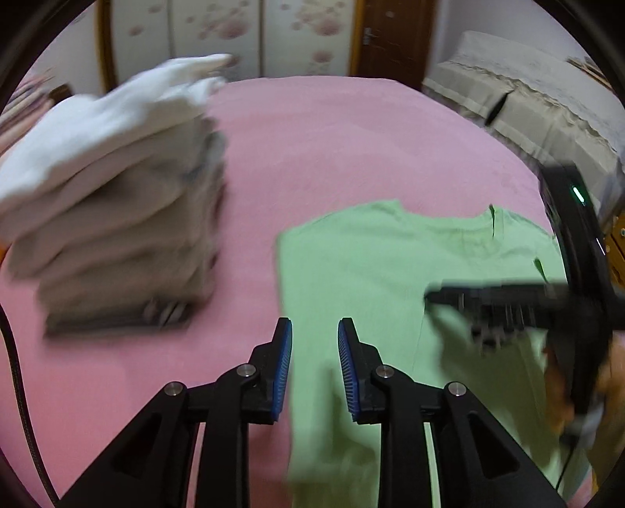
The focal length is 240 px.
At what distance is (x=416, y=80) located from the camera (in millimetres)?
1969

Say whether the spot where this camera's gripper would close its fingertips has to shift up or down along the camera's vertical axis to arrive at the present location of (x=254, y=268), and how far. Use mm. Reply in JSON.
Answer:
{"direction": "up", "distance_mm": 32}

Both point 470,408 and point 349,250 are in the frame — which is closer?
point 470,408

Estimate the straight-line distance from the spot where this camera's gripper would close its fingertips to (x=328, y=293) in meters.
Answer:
0.076

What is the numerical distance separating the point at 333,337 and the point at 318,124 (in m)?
0.463

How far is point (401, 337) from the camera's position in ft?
0.599

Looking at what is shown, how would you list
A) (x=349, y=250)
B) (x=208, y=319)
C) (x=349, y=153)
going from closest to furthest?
(x=208, y=319)
(x=349, y=250)
(x=349, y=153)

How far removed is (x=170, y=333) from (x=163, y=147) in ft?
0.499

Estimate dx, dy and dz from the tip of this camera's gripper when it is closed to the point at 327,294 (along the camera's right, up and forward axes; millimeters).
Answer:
(13, 10, 73)

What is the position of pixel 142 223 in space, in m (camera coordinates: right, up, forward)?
(-0.116, 0.029, 0.133)

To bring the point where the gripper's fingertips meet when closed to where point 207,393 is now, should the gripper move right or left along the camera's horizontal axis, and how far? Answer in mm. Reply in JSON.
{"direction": "left", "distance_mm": 42}

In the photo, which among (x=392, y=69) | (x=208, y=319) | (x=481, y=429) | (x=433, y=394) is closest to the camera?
(x=481, y=429)

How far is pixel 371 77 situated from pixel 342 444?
2.887 m

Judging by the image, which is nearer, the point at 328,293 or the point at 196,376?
the point at 196,376

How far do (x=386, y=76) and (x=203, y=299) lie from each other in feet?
9.486

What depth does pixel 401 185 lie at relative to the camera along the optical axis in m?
0.321

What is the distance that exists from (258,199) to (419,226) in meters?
0.200

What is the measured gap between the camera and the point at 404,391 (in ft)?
0.219

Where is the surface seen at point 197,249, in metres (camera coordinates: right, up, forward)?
(-0.092, 0.012, 0.177)

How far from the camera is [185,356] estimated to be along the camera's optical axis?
169 mm

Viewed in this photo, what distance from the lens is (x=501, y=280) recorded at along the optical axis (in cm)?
22.1

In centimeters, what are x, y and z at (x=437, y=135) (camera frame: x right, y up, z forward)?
(31.9, 32.9, 48.3)

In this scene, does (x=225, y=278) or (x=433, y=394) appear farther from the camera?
(x=225, y=278)

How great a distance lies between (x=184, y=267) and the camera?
6.72 inches

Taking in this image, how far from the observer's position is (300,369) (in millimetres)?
165

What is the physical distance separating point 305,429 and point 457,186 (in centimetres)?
39.7

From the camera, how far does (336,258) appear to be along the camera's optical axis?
0.227 meters
